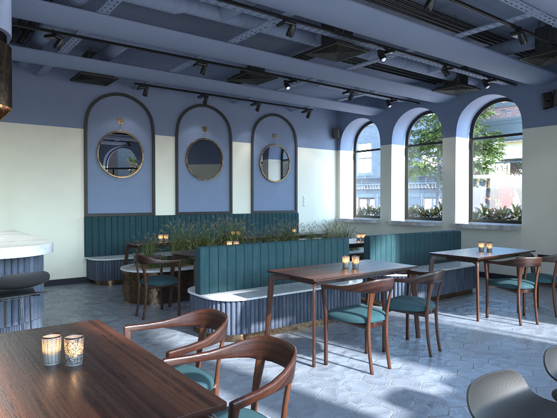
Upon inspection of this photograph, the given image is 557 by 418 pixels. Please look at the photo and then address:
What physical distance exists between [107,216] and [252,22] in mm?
4545

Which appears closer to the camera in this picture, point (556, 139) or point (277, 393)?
point (277, 393)

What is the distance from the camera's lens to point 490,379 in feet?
5.42

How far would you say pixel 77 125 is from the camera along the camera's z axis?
8.33 m

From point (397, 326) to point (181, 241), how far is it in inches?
140

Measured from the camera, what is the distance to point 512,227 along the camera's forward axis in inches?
330

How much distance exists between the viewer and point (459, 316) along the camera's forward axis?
5979 mm

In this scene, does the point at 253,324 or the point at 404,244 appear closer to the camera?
the point at 253,324

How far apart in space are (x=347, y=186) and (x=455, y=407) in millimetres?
9026

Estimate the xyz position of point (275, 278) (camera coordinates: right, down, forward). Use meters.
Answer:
(-0.03, 0.68, 4.71)

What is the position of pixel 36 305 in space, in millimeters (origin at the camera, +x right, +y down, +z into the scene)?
(-1987, 792, 3955)

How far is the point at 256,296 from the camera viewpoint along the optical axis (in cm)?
495

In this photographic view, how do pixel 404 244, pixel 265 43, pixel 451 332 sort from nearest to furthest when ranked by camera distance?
1. pixel 451 332
2. pixel 404 244
3. pixel 265 43

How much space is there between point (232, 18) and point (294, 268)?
10.2 ft

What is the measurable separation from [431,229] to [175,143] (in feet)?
17.9

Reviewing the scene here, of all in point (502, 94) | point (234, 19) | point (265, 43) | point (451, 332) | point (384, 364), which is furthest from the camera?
point (502, 94)

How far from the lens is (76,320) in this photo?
228 inches

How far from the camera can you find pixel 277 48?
784 cm

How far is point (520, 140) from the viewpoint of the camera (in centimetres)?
893

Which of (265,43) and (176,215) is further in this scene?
(176,215)

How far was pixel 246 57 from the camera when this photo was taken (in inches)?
261

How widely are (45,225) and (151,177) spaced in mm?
2035

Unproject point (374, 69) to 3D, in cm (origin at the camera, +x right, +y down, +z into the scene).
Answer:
(172, -250, 865)
